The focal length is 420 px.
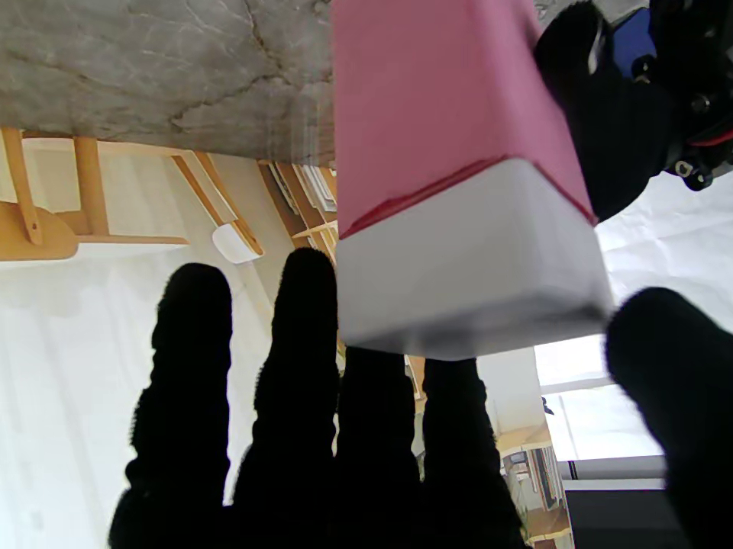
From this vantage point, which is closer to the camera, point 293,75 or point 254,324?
point 293,75

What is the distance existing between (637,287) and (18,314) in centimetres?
190.2

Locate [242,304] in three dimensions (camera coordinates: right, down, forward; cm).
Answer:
(-12.4, 3.0, 42.2)

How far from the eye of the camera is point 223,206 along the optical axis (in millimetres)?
470

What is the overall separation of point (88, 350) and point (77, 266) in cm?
7.2

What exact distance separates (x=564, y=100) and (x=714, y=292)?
1917 millimetres

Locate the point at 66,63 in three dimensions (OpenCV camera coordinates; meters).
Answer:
(-0.210, -0.148, 0.295)

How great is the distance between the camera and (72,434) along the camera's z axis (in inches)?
11.29

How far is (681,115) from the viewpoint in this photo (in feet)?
0.65

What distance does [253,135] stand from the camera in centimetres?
46.9

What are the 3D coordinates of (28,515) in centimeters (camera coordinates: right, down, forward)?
(-20.6, 14.8, 25.5)

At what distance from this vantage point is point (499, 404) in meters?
0.87

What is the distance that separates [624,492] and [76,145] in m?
3.82

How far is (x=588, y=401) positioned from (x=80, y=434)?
188.5 cm

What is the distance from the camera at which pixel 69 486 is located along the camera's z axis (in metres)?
0.27

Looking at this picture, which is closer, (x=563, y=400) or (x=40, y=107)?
(x=40, y=107)

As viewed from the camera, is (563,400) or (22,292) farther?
(563,400)

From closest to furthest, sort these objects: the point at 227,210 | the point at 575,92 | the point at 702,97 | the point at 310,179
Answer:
the point at 575,92
the point at 702,97
the point at 227,210
the point at 310,179

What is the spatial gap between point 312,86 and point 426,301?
14.27 inches

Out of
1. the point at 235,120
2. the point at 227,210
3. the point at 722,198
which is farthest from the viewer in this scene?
the point at 722,198

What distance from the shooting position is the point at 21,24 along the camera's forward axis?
253 mm

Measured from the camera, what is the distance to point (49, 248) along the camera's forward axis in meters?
0.33

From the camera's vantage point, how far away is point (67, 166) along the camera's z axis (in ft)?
1.23
